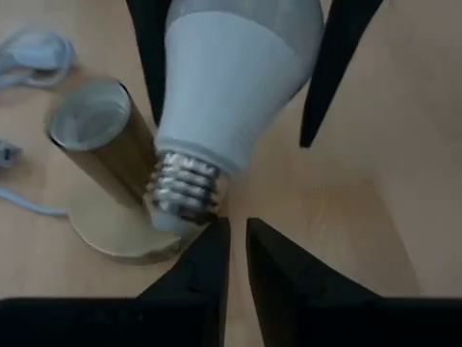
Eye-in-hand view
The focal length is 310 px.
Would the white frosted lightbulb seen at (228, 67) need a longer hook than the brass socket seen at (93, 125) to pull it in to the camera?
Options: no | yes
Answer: no
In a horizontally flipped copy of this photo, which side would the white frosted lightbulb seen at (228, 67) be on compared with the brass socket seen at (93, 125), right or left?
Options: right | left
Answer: left
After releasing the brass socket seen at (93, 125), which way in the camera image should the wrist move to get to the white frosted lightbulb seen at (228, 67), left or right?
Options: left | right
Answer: right
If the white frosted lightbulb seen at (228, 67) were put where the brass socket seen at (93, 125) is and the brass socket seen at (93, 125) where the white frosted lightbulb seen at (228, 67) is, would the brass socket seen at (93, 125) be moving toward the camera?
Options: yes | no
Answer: yes
